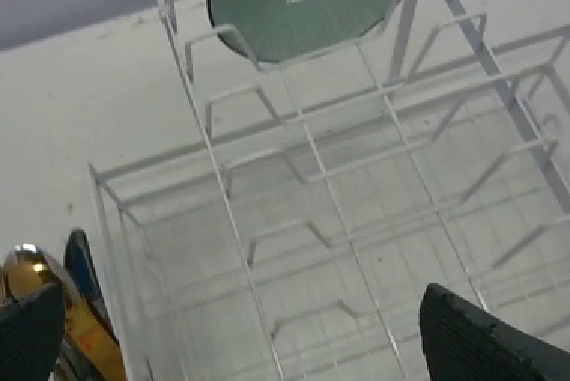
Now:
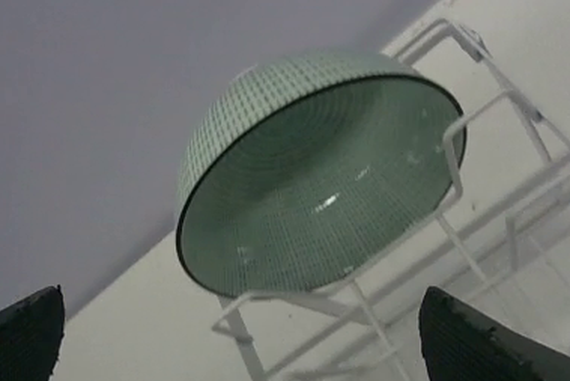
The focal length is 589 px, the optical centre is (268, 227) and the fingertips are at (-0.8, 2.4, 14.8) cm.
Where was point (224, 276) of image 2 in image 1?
[222, 9]
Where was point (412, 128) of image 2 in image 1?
out of view
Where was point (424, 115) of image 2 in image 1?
out of view
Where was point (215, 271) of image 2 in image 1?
[218, 7]
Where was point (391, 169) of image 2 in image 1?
out of view
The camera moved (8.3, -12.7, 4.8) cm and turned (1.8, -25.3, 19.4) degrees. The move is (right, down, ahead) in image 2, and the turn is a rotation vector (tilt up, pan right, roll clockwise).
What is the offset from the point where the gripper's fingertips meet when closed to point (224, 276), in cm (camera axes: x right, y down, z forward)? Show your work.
Match in image 1: (222, 9)
Lens distortion: small
Corrected for the turn = (222, 9) rotated by (-1.8, 25.3, -19.4) degrees = (414, 5)
Shift in y = 5 - 276 = -271 px
Pixels from centre = 5 - 227 = -222 px
Depth = (focal length * move down - pixels from centre * move ahead) / shift = (589 * (-12.7) - (-222) * 4.8) / (-271) = (-7480.3 - (-1065.6)) / (-271) = -6414.7 / (-271) = 23.7 cm
Right of the camera = (x - centre x) * depth / focal length = (224 - 268) * 23.7 / 589 = -1.8 cm
Down from the camera = (y - centre y) * depth / focal length = (276 - 227) * 23.7 / 589 = 2.0 cm
From the fingertips = (right, down, depth) - fingertips = (-1.8, 2.0, 23.7) - (-0.8, 2.4, 14.8) = (-1.0, -0.4, 8.9) cm
Would closing now pinch that exact spot? no
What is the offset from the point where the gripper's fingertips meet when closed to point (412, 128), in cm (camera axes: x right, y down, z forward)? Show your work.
Match in image 1: out of view, so can't triangulate
Depth by eye: about 21.4 cm
Right of the camera = (x - centre x) * depth / focal length = (412 - 268) * 21.4 / 589 = 5.2 cm
Down from the camera = (y - centre y) * depth / focal length = (128 - 227) * 21.4 / 589 = -3.6 cm
From the fingertips = (right, down, depth) - fingertips = (5.2, -3.6, 21.4) - (-0.8, 2.4, 14.8) = (6.0, -6.0, 6.6) cm
Would closing now pinch that exact spot? no
